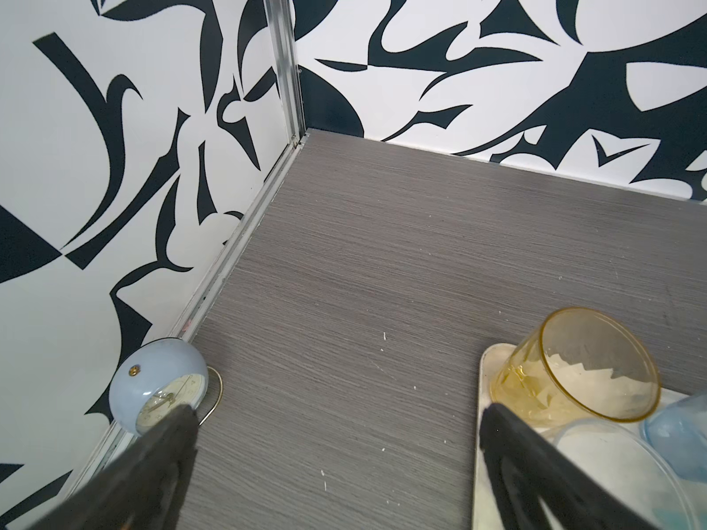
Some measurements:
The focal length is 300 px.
Could you estimate how far point [574, 335] is from the camera?
A: 96 millimeters
B: 468 millimeters
C: 163 millimeters
D: 276 millimeters
-> D
How far away does point [480, 360] sit from the point where this was shot?
A: 718 millimeters
B: 381 millimeters
-> B
How far do you reckon point [574, 335] is from point [564, 184]?
A: 1097 millimeters
B: 383 millimeters
C: 648 millimeters
D: 1858 millimeters
-> B
Depth-wise, point [543, 363] or point [383, 327]: which comes first?
A: point [543, 363]
B: point [383, 327]
-> A
What's the spatial distance between point [598, 486] and point [383, 327]?
A: 673 millimeters
B: 470 millimeters
C: 328 millimeters
-> C
How far back from the lens is point [657, 510]?
A: 121 millimeters
B: 220 millimeters
-> B
Between point [564, 184] and point [598, 486], which is further from where the shot was taken?
A: point [598, 486]
B: point [564, 184]
-> B
